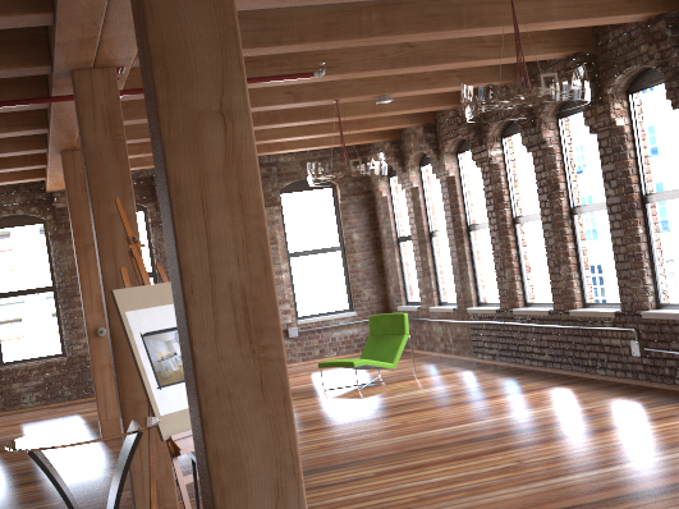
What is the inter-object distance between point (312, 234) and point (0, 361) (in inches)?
198

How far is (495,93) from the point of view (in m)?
6.82

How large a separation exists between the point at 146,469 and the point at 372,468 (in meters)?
1.65

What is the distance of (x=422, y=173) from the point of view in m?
15.9

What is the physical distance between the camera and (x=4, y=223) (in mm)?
16621

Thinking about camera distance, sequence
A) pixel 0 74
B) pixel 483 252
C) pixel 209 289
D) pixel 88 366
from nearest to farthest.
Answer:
pixel 209 289
pixel 0 74
pixel 483 252
pixel 88 366

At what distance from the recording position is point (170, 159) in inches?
137

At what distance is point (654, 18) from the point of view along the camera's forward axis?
9.04 m

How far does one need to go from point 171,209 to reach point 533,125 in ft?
28.8

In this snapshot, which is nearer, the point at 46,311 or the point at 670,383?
the point at 670,383

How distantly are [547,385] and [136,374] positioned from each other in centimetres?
498

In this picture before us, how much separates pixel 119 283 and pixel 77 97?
1292mm

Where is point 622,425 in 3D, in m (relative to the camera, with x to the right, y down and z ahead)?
(2.15, 1.30, 8.57)

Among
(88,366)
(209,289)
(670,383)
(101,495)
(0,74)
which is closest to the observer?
(209,289)

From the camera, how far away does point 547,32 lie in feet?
33.7

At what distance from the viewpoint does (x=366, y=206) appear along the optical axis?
17870 millimetres

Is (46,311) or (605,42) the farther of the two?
(46,311)

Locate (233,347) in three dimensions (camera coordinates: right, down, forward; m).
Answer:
(-0.33, 0.29, 3.51)

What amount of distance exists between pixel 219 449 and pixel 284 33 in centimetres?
512

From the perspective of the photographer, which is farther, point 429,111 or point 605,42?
point 429,111

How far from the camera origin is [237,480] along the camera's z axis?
3501 millimetres

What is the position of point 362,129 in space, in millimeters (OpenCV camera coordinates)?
(294, -1582, 14379)

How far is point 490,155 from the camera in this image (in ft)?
43.0
